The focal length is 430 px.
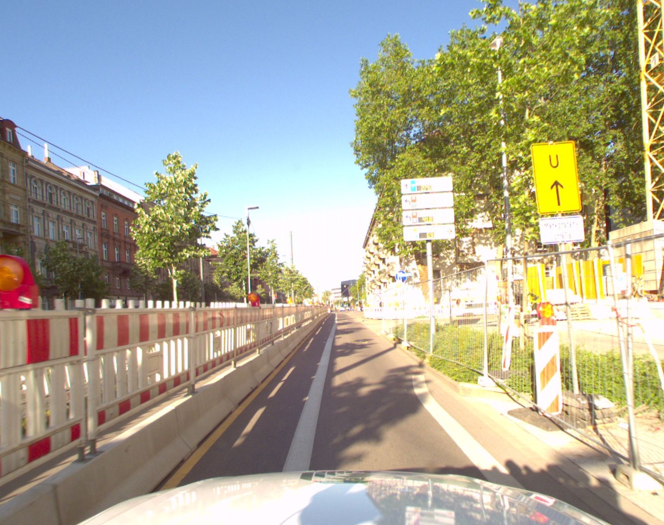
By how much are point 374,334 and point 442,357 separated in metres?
12.6

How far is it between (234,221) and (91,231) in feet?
125

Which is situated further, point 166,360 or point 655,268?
point 655,268

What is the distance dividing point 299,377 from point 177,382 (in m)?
4.76

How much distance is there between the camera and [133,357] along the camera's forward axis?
372cm

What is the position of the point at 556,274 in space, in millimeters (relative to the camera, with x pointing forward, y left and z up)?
(27336, -14086, -798)

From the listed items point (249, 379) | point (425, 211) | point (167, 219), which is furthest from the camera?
point (425, 211)

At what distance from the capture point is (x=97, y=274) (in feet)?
143

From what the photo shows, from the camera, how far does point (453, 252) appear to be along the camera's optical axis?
135 ft

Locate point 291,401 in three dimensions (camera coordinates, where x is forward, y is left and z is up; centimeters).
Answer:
(683, 67, -222)

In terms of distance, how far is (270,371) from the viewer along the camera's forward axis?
9868 mm

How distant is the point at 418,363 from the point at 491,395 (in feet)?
13.8

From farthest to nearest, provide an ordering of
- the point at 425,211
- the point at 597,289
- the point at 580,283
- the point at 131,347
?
the point at 580,283 > the point at 597,289 > the point at 425,211 > the point at 131,347

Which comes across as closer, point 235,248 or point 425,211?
point 425,211

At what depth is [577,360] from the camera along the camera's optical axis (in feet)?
22.2

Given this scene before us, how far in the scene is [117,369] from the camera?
3.43 meters

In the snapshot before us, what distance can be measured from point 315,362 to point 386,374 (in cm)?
279

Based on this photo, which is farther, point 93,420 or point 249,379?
point 249,379

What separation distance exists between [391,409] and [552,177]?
3.80m

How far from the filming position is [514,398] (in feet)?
21.5

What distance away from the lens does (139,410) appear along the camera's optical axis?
147 inches

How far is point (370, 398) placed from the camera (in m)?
7.07

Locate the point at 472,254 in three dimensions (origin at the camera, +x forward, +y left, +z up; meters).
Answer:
(41.08, -13.17, 0.61)
